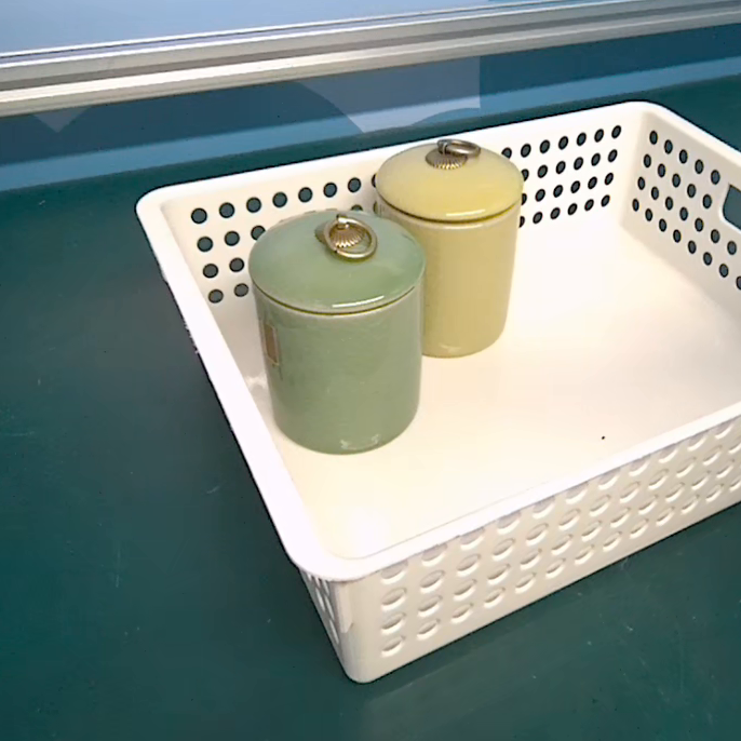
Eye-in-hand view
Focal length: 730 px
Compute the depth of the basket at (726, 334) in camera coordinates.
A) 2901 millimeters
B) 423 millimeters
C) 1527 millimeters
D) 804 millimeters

B

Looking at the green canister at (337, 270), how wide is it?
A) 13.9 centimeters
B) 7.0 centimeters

B

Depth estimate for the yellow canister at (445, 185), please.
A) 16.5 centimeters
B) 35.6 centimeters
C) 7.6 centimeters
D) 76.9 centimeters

B

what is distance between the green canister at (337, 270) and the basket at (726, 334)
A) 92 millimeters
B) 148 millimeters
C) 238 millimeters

C

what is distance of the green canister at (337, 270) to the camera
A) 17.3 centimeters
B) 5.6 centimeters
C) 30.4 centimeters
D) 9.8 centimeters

C

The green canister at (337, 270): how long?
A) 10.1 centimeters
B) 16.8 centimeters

A

